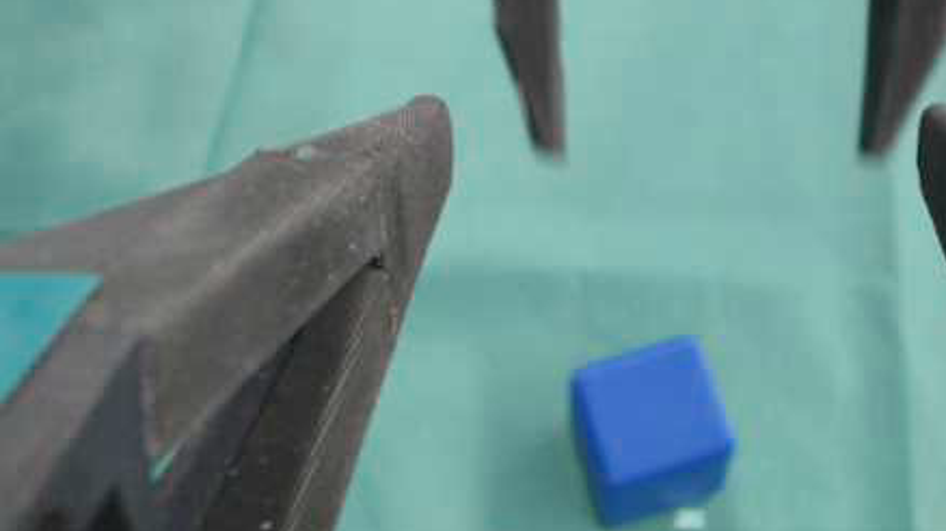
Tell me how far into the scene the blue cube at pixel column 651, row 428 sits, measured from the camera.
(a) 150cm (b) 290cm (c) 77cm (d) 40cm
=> d
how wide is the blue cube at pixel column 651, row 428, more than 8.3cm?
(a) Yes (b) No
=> b
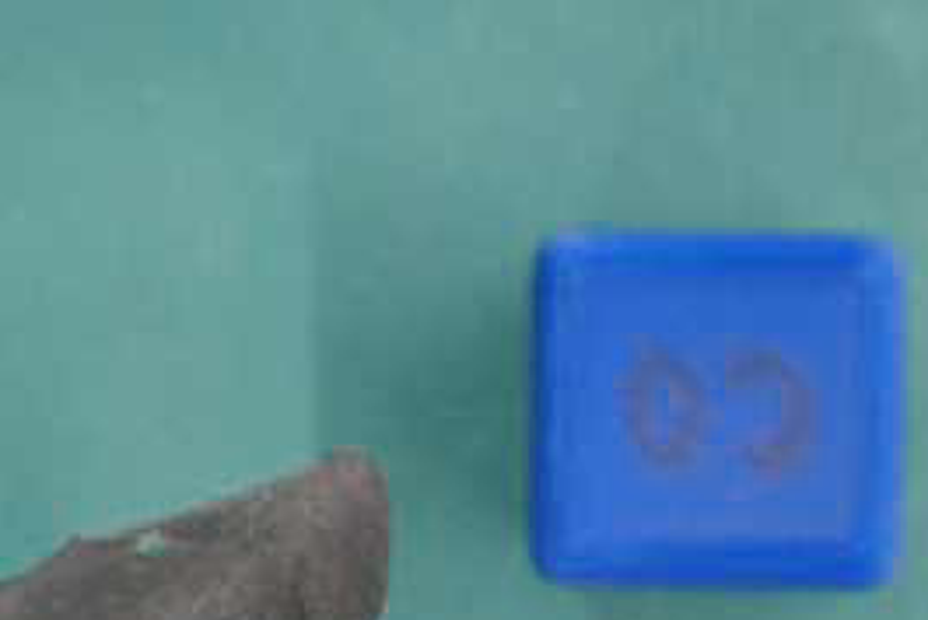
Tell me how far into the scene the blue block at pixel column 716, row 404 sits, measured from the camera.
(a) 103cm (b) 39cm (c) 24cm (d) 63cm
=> c
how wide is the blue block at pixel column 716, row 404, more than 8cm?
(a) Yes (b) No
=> b
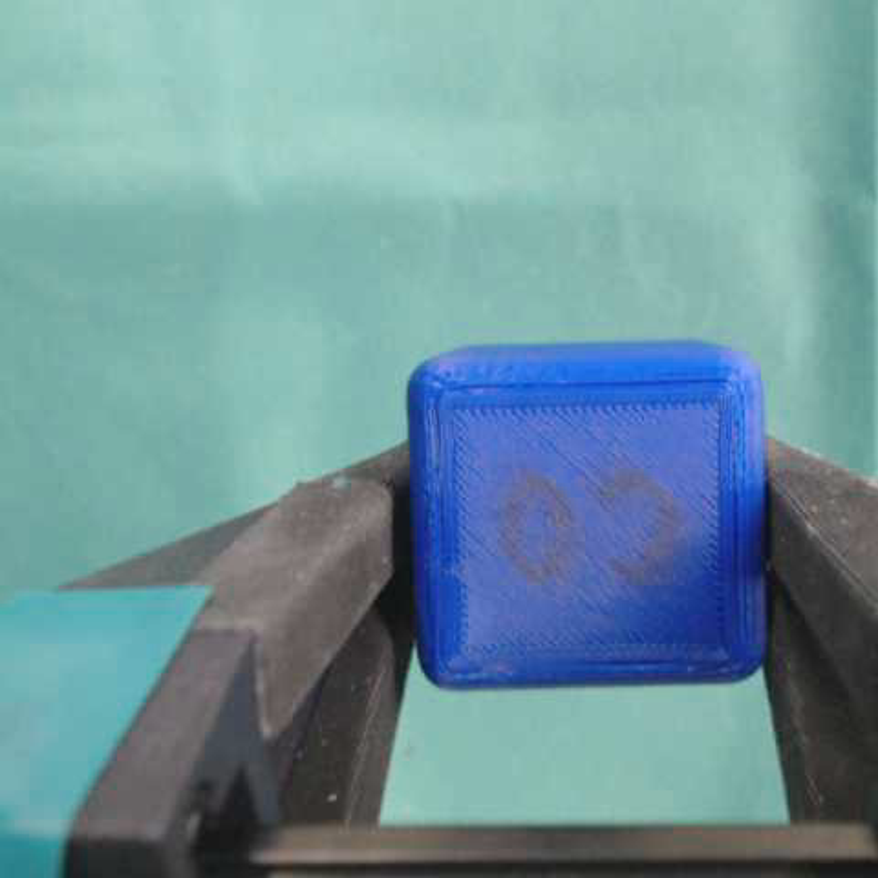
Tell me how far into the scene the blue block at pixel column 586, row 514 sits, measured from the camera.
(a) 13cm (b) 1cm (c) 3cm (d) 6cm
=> a
